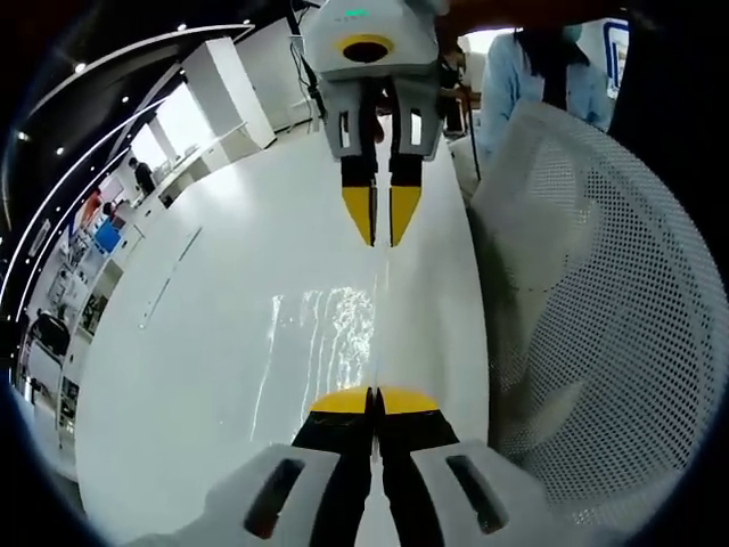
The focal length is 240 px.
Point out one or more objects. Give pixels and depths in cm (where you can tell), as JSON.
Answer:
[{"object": "glossy white table", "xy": [205, 342], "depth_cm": 25.9}, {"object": "light blue shirt", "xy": [513, 80]}]

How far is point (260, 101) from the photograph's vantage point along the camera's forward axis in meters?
3.241

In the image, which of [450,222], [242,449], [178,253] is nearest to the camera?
[242,449]

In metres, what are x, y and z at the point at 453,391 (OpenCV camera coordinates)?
(0.064, 0.090, 0.164)

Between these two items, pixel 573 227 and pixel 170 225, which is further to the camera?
pixel 170 225

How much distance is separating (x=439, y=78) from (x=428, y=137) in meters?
0.047

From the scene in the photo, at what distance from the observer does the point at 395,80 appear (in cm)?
12.3

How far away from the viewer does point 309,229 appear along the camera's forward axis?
0.345 meters

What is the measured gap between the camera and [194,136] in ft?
9.474

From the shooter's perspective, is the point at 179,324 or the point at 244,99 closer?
the point at 179,324

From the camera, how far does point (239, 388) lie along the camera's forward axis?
0.680 feet

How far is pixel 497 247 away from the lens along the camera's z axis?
23.5cm

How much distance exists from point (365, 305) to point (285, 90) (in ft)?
15.308

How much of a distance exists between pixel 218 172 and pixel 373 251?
3.423 ft

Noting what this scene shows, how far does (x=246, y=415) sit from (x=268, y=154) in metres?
0.837

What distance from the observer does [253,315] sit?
267mm

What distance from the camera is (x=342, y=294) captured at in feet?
0.828

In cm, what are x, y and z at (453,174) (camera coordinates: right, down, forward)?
(13.0, -16.0, 34.4)
